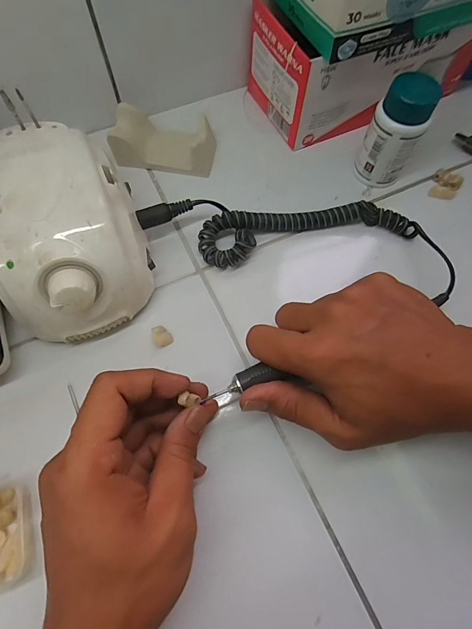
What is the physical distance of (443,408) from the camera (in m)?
0.20

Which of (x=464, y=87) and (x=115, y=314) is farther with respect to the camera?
(x=464, y=87)

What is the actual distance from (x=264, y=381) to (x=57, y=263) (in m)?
0.15

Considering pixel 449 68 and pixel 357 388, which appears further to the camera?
pixel 449 68

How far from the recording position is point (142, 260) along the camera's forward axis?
26.3 centimetres

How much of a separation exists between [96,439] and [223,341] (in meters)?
0.13

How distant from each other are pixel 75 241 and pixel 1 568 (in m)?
0.20

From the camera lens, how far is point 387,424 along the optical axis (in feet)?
0.66

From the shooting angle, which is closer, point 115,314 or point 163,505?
point 163,505

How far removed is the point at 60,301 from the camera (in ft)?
0.72

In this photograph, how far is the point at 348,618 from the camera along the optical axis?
0.21 m

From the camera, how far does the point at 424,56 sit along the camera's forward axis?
314mm

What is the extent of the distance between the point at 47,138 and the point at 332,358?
0.24 meters

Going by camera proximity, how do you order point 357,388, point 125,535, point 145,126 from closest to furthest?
point 125,535, point 357,388, point 145,126

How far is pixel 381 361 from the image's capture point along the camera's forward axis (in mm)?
195

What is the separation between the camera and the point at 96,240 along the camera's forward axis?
23.1 centimetres

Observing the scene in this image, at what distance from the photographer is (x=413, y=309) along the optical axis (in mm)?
217

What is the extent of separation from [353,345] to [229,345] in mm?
106

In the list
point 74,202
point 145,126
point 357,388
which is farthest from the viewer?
point 145,126

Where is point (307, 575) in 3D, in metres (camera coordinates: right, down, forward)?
(0.045, 0.163, 0.220)

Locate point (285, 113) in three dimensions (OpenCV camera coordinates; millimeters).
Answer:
(47, -190, 332)

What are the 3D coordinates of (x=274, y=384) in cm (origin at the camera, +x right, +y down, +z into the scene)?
(2.4, 4.4, 22.2)

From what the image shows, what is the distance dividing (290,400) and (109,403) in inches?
4.14
